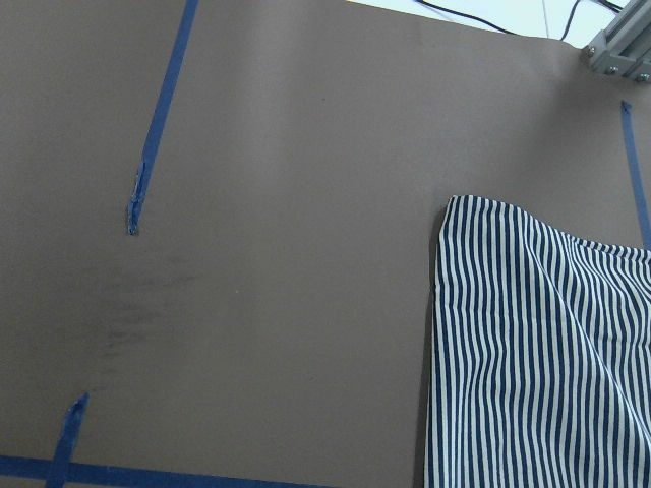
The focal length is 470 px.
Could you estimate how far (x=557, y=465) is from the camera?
1.001 feet

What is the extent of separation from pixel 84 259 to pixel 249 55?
0.208m

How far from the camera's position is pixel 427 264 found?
0.346 meters

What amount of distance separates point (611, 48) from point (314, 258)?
331 millimetres

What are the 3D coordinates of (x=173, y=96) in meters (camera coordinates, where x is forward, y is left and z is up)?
(0.364, 0.117, 0.116)

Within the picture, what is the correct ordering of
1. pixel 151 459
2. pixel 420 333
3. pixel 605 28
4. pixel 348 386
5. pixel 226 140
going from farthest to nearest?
pixel 605 28, pixel 226 140, pixel 420 333, pixel 348 386, pixel 151 459

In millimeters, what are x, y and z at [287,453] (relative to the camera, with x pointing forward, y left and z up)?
(284, 23, -124)

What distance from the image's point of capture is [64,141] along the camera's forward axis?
0.336m

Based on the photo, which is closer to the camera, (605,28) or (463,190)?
(463,190)

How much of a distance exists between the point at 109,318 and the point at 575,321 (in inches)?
12.29

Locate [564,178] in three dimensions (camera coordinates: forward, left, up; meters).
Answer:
(0.396, -0.199, 0.057)

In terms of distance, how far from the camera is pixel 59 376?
0.917 ft

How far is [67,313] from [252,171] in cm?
15.5

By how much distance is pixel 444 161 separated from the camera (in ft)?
1.256

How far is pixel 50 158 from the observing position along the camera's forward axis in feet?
1.081

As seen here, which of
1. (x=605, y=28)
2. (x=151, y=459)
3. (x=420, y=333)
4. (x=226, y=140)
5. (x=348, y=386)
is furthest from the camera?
(x=605, y=28)

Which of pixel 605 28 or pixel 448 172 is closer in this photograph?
pixel 448 172

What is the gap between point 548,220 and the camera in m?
0.377

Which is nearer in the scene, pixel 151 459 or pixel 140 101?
pixel 151 459

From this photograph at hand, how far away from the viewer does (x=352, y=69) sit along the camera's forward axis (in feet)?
1.320

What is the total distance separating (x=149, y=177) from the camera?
0.336 m

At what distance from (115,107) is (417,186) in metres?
0.236

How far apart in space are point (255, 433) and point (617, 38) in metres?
0.438
